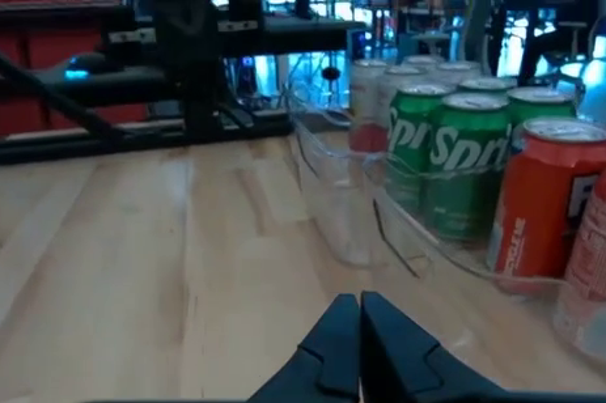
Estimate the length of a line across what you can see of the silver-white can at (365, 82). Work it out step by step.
True span ≈ 7.9 cm
Edges: (357, 120), (371, 59)
Span in pixels = sqrt((371 - 357)^2 + (120 - 59)^2) = 63 px
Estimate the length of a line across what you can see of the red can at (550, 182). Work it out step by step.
True span ≈ 11.8 cm
Edges: (513, 275), (577, 119)
Span in pixels = sqrt((577 - 513)^2 + (275 - 119)^2) = 169 px
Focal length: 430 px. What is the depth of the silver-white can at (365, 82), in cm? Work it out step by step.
Depth = focal length * true span / span in pixels = 430 * 7.9 / 63 = 53.9 cm
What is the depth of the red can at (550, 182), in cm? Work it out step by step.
Depth = focal length * true span / span in pixels = 430 * 11.8 / 169 = 30.0 cm
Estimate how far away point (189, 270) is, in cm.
38.6
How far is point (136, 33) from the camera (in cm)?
48.6
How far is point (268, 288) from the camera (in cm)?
35.8
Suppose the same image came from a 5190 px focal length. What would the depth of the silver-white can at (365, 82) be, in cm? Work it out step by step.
Depth = focal length * true span / span in pixels = 5190 * 7.9 / 63 = 650.8 cm
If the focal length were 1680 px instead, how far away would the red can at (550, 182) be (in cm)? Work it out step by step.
Depth = focal length * true span / span in pixels = 1680 * 11.8 / 169 = 117.3 cm
